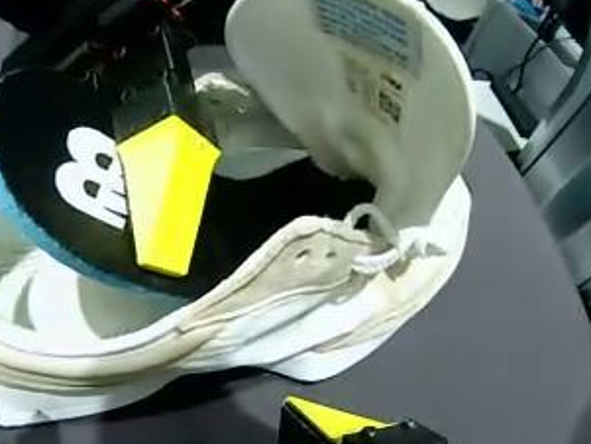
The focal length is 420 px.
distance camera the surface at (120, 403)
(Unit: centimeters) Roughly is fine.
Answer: 16 cm, roughly.
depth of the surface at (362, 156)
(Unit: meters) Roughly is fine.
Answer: It's roughly 0.14 m from the lens.
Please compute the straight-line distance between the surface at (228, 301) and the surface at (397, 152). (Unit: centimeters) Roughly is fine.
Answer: Best guess: 7 cm.
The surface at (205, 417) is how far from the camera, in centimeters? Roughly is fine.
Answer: Close to 18 cm.
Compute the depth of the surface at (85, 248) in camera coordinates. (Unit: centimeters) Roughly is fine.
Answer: It's about 9 cm away.
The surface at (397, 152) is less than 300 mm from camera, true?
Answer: Yes.
